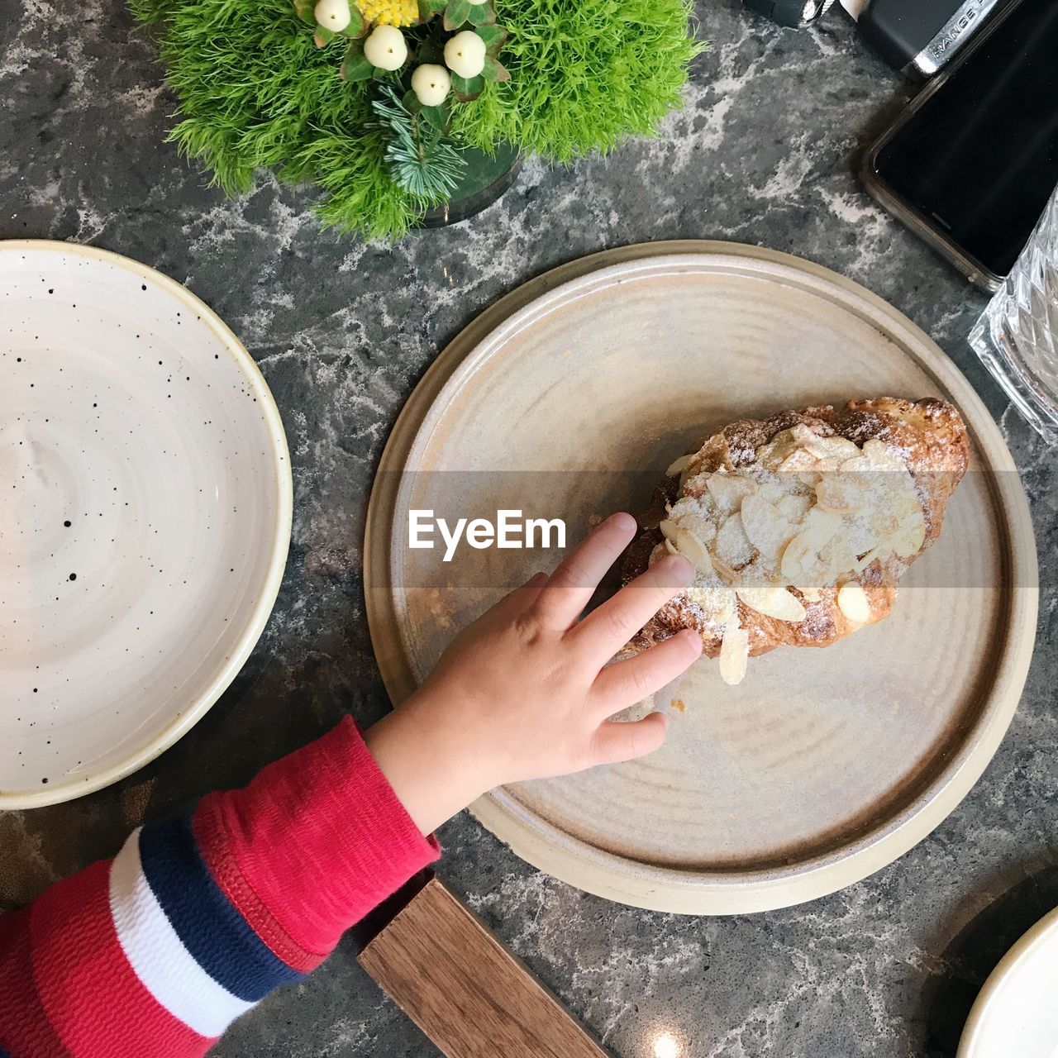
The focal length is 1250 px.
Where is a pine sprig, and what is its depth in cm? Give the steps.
Pixel: (417, 150)
Opposite edges: (378, 87), (449, 197)
Apparent span = √((449 - 378)² + (197 - 87)²) = 131 px
Physical span ≈ 4.2 cm
Distance = focal length × physical span / apparent span = 1250 × 4.2 / 131 = 40.1 cm
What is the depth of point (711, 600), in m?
0.436
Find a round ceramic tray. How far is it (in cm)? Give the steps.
Pixel: (793, 713)
Opposite edges: (529, 284), (888, 861)
Apparent span = √((888 - 529)² + (861 - 284)²) = 680 px
Physical span ≈ 25.4 cm
Distance = focal length × physical span / apparent span = 1250 × 25.4 / 680 = 46.7 cm
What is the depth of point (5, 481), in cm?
47.1
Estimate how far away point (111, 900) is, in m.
0.422
